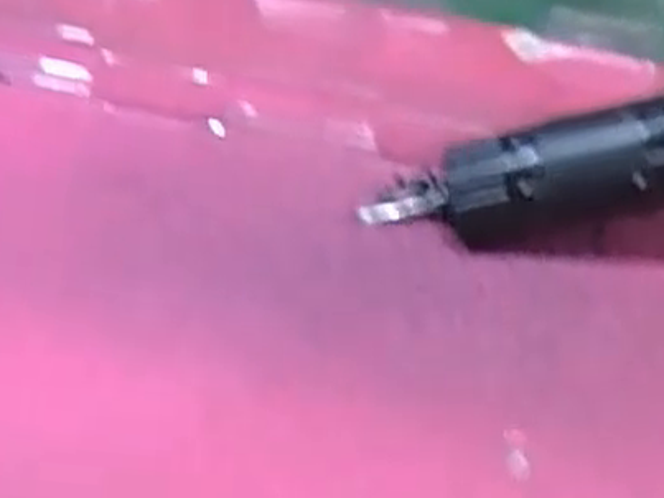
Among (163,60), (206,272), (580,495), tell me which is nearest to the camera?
(580,495)

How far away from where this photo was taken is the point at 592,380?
0.333 meters

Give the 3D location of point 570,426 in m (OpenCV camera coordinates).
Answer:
(0.064, 0.048, 0.322)

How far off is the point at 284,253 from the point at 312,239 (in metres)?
0.010

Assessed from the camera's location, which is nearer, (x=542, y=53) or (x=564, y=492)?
(x=564, y=492)

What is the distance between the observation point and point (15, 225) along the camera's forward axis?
0.388m

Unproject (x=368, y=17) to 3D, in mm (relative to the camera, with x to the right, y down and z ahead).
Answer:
(14, -89, 461)

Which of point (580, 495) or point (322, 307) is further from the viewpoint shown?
point (322, 307)

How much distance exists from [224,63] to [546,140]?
125 millimetres

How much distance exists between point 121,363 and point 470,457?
3.95 inches

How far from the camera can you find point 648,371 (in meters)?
0.331

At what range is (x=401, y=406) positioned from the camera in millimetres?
327

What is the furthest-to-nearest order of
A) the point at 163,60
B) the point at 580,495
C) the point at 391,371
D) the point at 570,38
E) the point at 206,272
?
the point at 570,38
the point at 163,60
the point at 206,272
the point at 391,371
the point at 580,495

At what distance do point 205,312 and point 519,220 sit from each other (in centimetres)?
9.8

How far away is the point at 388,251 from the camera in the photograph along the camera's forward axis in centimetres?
37.7

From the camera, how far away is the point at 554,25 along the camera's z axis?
45.8 centimetres

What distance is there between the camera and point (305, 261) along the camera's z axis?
1.237ft

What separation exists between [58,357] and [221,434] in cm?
5.3

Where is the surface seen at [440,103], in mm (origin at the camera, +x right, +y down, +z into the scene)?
(37, -50, 412)

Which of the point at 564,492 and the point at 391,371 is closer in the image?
the point at 564,492

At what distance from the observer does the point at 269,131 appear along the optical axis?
0.415 m

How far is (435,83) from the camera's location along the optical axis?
1.379 feet

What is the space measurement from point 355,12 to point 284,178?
0.312 feet
